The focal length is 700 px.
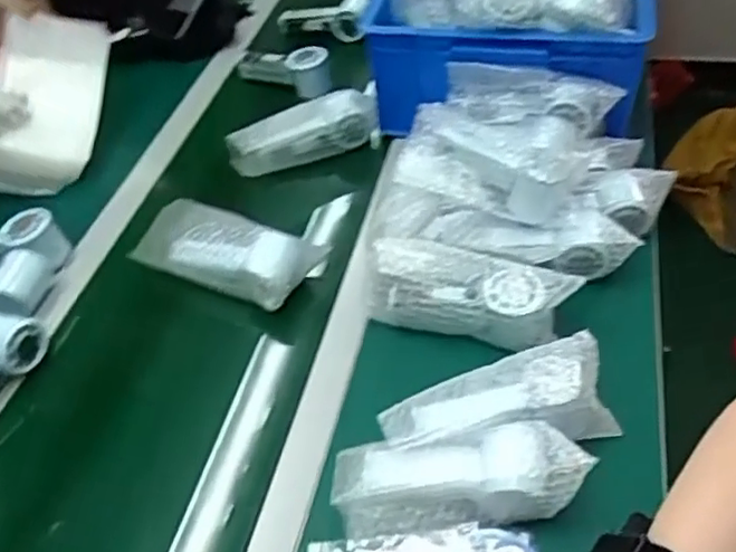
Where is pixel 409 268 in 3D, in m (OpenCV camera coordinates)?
(0.042, -0.008, 0.703)

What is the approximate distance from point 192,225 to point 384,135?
0.296 metres

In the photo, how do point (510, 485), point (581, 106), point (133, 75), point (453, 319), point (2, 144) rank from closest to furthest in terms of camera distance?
point (510, 485) → point (453, 319) → point (581, 106) → point (2, 144) → point (133, 75)

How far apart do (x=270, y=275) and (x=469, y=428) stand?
287 millimetres

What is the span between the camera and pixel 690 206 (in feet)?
5.693

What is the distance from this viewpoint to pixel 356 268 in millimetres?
718

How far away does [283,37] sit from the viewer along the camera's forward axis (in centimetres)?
119.0

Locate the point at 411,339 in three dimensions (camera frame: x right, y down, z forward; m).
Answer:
(0.046, 0.066, 0.727)

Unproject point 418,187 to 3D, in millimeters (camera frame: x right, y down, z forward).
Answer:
(56, -97, 761)

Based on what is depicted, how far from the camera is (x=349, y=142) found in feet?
3.084

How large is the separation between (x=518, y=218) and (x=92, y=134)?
61.8 cm

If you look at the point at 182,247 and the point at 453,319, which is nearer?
the point at 453,319

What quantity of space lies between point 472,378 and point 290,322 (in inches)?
10.12

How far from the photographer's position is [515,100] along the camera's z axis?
815 mm

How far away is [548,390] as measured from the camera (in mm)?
592

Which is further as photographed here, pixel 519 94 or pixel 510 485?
pixel 519 94

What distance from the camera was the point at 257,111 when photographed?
43.43 inches

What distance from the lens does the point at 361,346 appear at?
0.729 meters

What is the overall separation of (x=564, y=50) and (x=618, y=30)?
6.1 centimetres

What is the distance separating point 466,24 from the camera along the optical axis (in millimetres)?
798

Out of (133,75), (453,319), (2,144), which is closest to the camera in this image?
(453,319)

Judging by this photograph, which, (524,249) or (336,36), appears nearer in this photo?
(524,249)

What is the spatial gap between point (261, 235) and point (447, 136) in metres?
0.231
